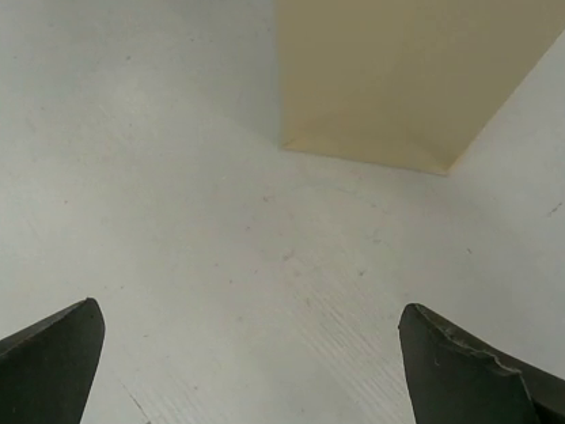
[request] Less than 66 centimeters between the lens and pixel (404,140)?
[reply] Yes.
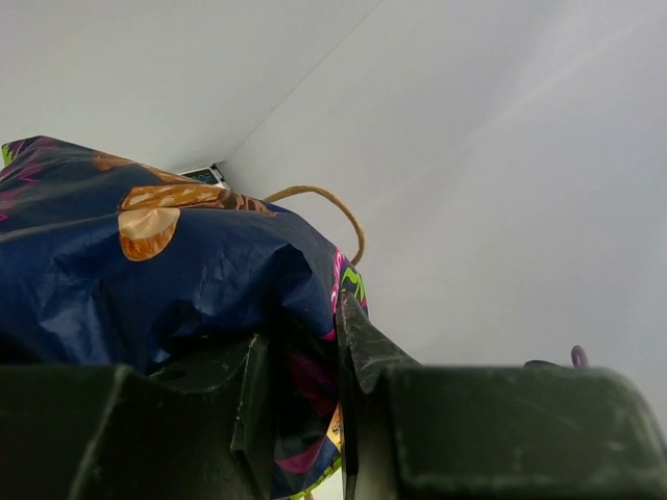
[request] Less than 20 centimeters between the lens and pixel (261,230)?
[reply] Yes.
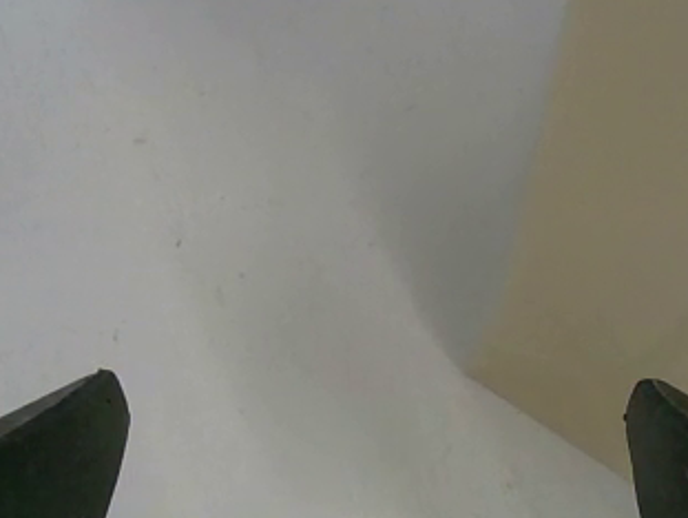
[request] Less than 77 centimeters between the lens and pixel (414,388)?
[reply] Yes.
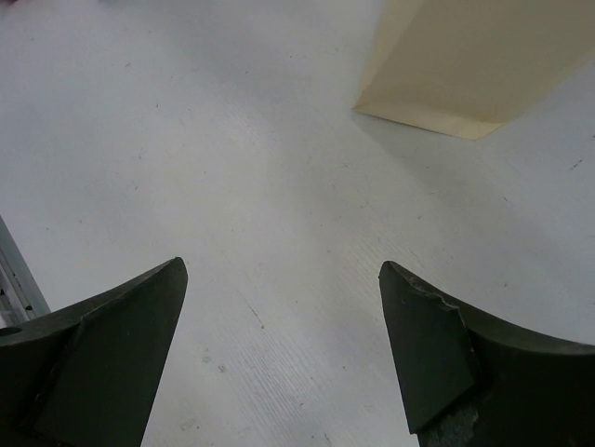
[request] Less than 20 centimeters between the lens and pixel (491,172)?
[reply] No.
